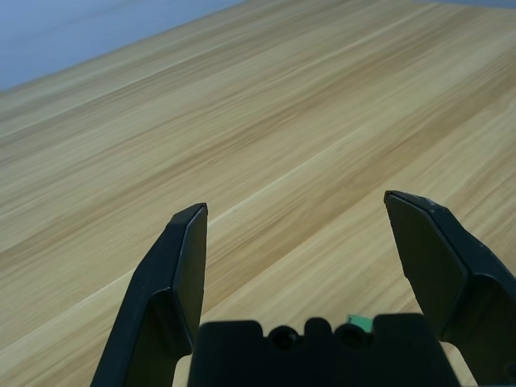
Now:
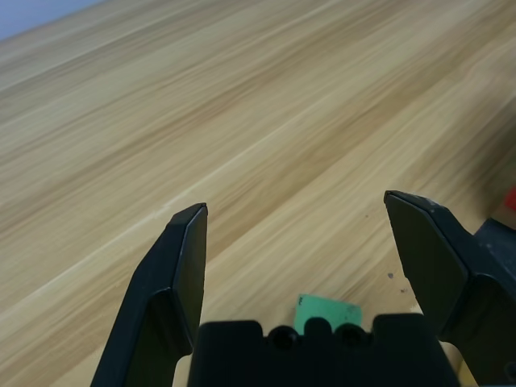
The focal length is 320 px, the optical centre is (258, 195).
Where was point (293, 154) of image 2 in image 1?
[333, 178]
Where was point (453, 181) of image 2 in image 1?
[500, 209]
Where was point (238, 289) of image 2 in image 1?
[282, 307]
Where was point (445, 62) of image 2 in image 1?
[484, 94]
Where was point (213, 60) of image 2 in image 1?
[254, 90]
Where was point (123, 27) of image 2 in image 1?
[170, 59]
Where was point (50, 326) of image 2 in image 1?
[98, 333]
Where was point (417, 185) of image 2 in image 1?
[461, 213]
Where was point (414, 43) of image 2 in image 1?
[452, 76]
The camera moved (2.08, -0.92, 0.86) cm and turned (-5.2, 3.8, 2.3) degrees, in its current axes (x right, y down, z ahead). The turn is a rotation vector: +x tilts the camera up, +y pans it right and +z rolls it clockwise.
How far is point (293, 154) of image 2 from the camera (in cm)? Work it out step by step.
Match in image 1: (333, 178)
Lens distortion: small
Without the rotation = (333, 178) rotated by (5.2, -3.8, -2.3) degrees = (310, 146)
Shift in x = 310 - 293 = 17 px
Pixels from centre = 310 - 258 = 52 px
Depth = (focal length · move right - pixels from centre · move ahead) / shift = (320 · 2.08 - 52 · 0.86) / 17 = (665.6 - 44.72) / 17 = 620.88 / 17 = 36.5 cm
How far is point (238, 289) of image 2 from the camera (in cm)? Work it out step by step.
Match in image 1: (282, 307)
Lens distortion: small
Without the rotation = (282, 307) rotated by (5.2, -3.8, -2.3) degrees = (264, 274)
Shift in x = 264 - 238 = 26 px
Pixels from centre = 264 - 258 = 6 px
Depth = (focal length · move right - pixels from centre · move ahead) / shift = (320 · 2.08 - 6 · 0.86) / 26 = (665.6 - 5.16) / 26 = 660.44 / 26 = 25.4 cm
